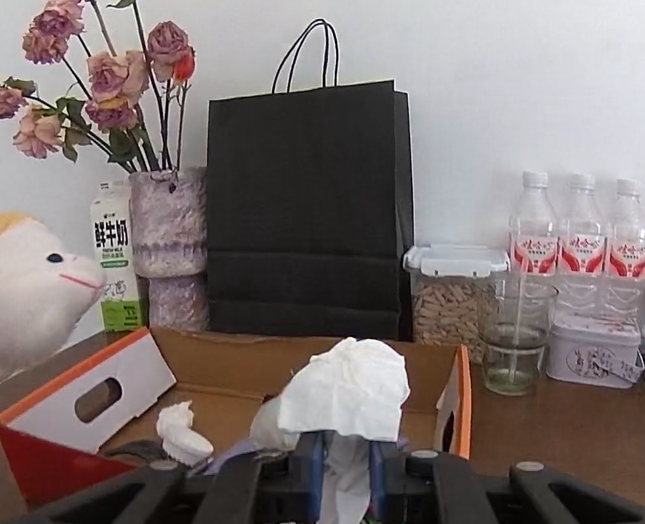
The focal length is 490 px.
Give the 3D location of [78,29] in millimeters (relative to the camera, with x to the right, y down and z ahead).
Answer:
(-307, -301, 510)

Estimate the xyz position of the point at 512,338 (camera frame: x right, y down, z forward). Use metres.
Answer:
(0.201, 0.078, 0.483)

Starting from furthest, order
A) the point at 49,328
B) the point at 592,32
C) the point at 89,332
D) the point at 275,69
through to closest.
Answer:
the point at 89,332 > the point at 275,69 > the point at 592,32 > the point at 49,328

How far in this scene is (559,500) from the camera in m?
0.07

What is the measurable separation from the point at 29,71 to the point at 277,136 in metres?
0.68

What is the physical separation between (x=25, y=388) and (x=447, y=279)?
1.751 ft

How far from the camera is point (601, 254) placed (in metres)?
0.53

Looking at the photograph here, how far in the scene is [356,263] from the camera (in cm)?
56.5

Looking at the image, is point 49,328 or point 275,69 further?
point 275,69

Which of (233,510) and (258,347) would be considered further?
(258,347)

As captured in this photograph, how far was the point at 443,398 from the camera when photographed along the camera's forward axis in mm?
421

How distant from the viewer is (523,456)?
356 mm

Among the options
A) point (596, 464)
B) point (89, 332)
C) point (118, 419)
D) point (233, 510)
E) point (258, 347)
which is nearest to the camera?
point (233, 510)

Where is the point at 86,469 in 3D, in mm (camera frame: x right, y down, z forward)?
(-153, 127, 264)

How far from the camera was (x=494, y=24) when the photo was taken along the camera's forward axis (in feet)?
1.86

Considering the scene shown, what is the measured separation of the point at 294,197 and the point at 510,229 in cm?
26.6

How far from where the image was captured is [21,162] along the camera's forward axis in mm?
892

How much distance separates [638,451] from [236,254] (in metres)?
0.51

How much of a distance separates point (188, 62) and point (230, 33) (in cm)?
24.4

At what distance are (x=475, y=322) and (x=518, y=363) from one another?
3.18 inches

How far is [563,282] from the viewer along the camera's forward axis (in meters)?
0.55

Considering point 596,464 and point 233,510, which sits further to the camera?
point 596,464

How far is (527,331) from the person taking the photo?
487 millimetres
